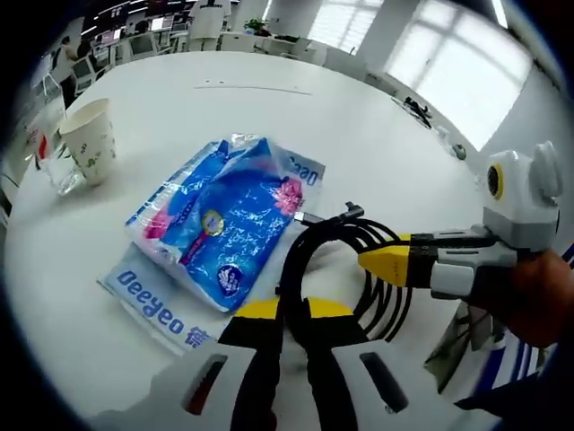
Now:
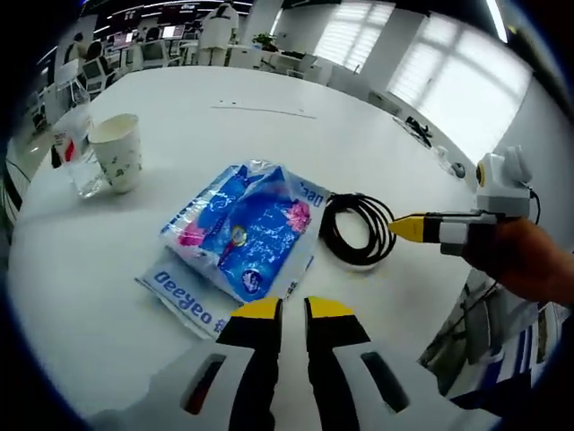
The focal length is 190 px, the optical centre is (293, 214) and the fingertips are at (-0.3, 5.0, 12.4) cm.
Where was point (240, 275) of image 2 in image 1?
[216, 272]
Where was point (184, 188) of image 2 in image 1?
[159, 172]
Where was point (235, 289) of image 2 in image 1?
[208, 291]
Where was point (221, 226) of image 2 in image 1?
[189, 212]
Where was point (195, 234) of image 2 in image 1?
[164, 224]
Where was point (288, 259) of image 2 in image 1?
[275, 249]
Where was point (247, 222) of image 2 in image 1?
[225, 206]
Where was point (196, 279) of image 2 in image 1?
[166, 279]
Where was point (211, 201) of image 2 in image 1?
[183, 184]
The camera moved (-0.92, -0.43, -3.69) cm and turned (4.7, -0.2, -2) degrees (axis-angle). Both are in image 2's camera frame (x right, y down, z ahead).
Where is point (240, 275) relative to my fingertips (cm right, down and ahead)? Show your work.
Same point in image 1: (216, 272)
Lens distortion: too large to triangulate
Depth by eye ≈ 15.1 cm
Right of the camera ≈ -4.4 cm
Down from the camera ≈ 5.2 cm
Offset = (right, down, depth) - fingertips = (-4.4, 5.2, 15.1) - (-0.3, 5.0, 12.4) = (-4.1, 0.2, 2.7) cm
Between the fingers? no
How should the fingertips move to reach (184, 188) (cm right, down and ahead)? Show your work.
Same point in image 1: (159, 172)
Lens distortion: too large to triangulate
Depth by eye ≈ 20.3 cm
Right of the camera ≈ -13.3 cm
Down from the camera ≈ -3.2 cm
Offset = (right, down, depth) - fingertips = (-13.3, -3.2, 20.3) - (-0.3, 5.0, 12.4) = (-13.0, -8.2, 7.9) cm
Between the fingers? no
